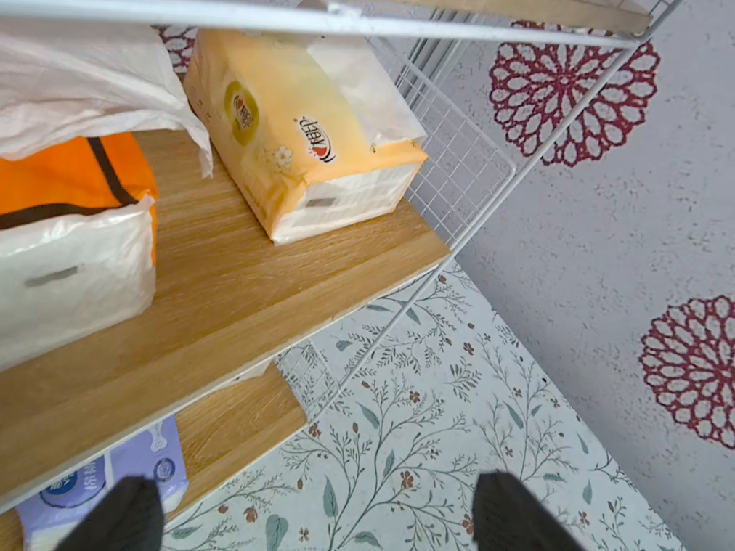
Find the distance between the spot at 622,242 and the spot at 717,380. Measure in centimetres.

Just about 17.8 cm.

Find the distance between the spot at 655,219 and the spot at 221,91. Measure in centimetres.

Just about 56.2 cm.

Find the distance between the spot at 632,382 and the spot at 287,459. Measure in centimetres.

Just about 47.9 cm.

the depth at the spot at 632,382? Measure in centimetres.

69.1 cm from the camera.

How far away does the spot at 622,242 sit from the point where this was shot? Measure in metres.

It's roughly 0.652 m from the lens.

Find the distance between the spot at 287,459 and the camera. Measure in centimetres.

Depth: 47.0 cm.

